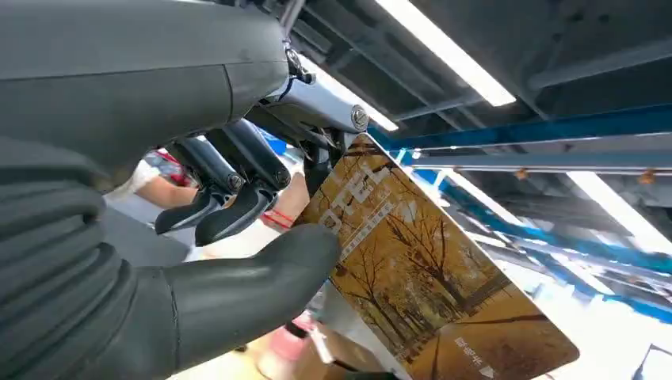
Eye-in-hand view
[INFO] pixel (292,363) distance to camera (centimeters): 90.2
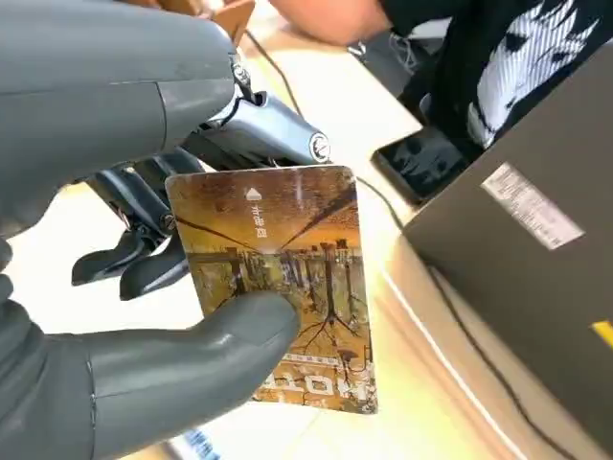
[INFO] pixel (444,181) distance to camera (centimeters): 47.0
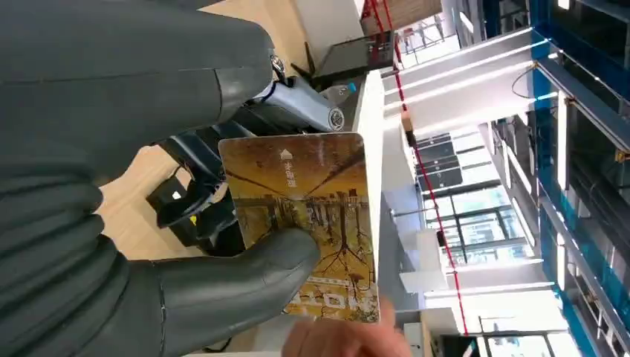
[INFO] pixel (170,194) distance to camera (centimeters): 51.1
